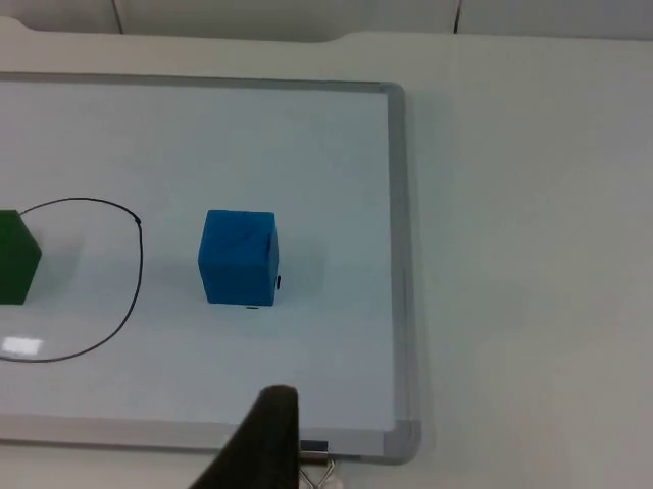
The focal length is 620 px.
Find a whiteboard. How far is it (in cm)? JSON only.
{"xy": [173, 150], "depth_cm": 57.5}
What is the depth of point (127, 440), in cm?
39.7
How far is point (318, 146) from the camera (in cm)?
57.8
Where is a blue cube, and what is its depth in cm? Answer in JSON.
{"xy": [239, 249], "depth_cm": 43.2}
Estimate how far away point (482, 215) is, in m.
0.52
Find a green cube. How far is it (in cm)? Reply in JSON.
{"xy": [18, 249], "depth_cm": 45.9}
